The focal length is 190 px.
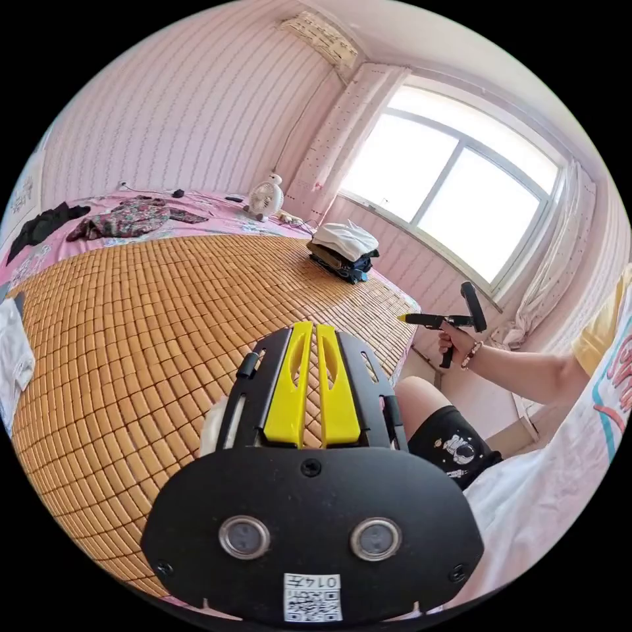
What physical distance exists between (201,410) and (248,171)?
2.065 metres

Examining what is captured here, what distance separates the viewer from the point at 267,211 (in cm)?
100.6

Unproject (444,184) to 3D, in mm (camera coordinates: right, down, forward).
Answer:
(1204, -1320, 1247)

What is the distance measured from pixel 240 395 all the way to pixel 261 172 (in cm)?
220.1

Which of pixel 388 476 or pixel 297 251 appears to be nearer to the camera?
pixel 388 476

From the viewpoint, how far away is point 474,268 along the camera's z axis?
1362mm

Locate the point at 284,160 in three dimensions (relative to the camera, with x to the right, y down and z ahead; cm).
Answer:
(-37.8, -174.6, 156.0)

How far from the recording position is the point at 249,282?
0.517 meters

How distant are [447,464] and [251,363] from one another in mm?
382

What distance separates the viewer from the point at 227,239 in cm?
66.8

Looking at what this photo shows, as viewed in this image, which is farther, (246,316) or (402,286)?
(402,286)

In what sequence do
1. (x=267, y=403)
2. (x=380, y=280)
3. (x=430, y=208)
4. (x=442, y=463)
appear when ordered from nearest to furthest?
(x=267, y=403), (x=442, y=463), (x=380, y=280), (x=430, y=208)

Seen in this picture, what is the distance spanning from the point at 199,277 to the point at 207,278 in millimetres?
25

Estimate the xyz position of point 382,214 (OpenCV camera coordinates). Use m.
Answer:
(0.606, -1.027, 1.560)

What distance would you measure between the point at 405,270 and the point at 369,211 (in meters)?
0.671

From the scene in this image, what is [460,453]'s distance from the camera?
0.224 m

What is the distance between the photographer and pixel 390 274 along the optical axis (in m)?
1.676

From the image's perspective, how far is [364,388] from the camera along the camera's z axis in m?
0.078

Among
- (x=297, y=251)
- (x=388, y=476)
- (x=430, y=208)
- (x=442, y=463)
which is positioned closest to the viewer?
(x=388, y=476)

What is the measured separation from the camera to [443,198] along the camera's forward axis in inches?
51.58

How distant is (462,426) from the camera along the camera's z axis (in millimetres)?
279

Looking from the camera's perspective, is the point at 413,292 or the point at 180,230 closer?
the point at 180,230

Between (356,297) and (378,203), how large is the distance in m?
1.528
